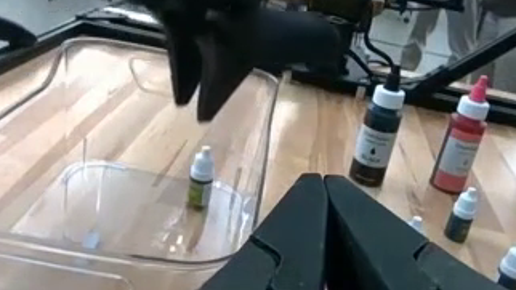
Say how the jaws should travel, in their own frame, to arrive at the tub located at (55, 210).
18.1 cm to the left, 14.5 cm down and 24.0 cm forward.
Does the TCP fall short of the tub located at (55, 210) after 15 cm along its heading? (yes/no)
Yes.
